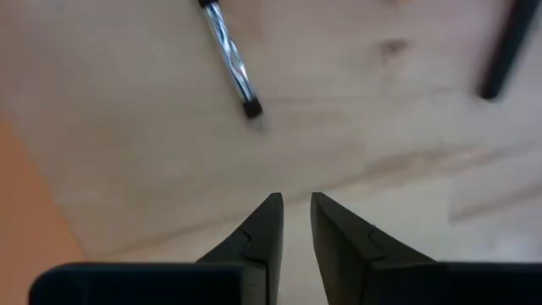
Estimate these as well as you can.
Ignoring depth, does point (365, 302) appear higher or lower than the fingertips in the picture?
Lower.
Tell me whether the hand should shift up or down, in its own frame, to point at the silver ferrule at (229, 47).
Up.
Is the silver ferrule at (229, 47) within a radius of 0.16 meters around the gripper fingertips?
Yes.
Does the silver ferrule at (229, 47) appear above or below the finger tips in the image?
Above.
